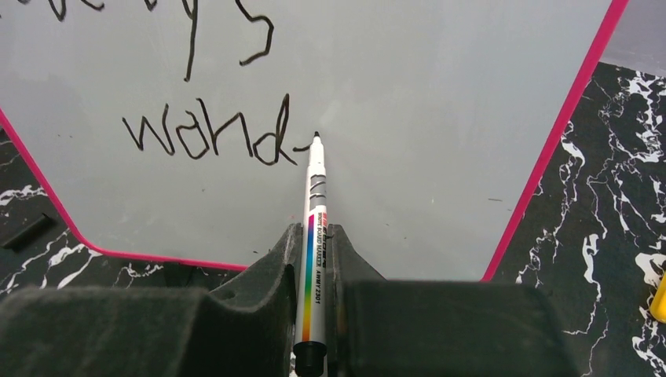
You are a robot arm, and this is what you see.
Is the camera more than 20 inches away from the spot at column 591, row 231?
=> no
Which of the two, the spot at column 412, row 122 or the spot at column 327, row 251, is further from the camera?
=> the spot at column 412, row 122
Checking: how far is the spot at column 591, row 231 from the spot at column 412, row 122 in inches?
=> 10 inches
